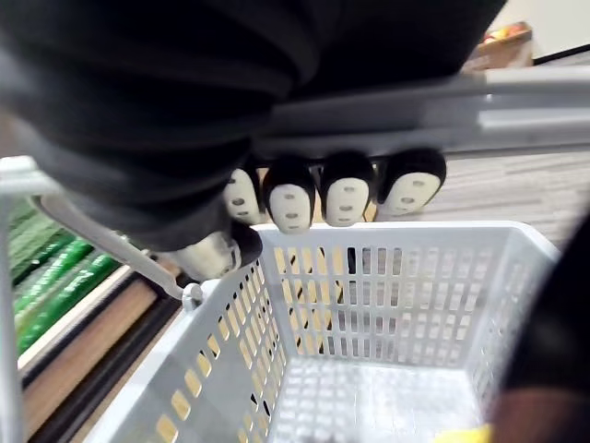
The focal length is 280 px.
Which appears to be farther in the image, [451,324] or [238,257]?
[451,324]

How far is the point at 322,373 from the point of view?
34.4 cm

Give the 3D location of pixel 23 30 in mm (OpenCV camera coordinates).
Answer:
(-36, -27, 36)

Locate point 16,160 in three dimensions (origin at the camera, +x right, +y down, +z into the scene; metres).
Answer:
(-0.090, -0.024, 0.091)

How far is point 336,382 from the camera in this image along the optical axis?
33.2cm

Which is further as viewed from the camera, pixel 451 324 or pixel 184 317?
pixel 451 324

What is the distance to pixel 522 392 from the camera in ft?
0.65

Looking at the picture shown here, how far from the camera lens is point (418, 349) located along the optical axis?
1.051 ft

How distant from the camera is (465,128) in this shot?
0.07 m

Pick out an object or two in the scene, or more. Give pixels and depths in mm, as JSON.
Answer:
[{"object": "handle", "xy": [517, 111], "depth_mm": 67}, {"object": "slotted basket wall", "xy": [397, 276], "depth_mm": 284}]

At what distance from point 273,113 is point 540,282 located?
0.801ft

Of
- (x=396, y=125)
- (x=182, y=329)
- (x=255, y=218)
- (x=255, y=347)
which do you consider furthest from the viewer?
(x=255, y=347)

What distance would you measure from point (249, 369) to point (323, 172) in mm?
243

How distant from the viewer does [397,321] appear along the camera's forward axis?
1.016 feet

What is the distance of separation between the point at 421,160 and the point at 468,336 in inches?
11.79

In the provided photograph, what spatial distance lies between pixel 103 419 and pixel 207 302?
8.9 centimetres

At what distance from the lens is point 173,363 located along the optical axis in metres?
0.17

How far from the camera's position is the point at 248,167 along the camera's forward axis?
0.275 ft
